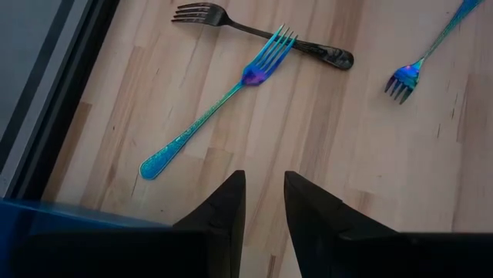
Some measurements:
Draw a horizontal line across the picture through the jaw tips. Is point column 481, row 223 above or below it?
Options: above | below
below
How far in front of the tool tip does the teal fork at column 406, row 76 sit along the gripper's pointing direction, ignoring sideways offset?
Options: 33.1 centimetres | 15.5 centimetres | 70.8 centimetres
15.5 centimetres
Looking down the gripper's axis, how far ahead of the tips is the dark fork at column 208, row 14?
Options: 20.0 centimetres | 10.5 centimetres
20.0 centimetres
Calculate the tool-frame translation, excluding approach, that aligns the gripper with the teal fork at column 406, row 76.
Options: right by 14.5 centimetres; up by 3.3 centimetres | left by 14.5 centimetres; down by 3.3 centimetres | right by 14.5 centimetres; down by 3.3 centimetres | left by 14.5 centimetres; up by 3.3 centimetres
right by 14.5 centimetres; up by 3.3 centimetres
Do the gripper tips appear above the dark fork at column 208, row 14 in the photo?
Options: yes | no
no
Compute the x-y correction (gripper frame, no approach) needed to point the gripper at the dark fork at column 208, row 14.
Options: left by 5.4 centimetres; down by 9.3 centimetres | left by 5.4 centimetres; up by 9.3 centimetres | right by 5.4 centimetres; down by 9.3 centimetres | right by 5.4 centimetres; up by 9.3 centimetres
left by 5.4 centimetres; up by 9.3 centimetres
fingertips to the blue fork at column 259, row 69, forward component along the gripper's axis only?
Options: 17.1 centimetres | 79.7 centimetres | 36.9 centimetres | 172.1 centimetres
17.1 centimetres
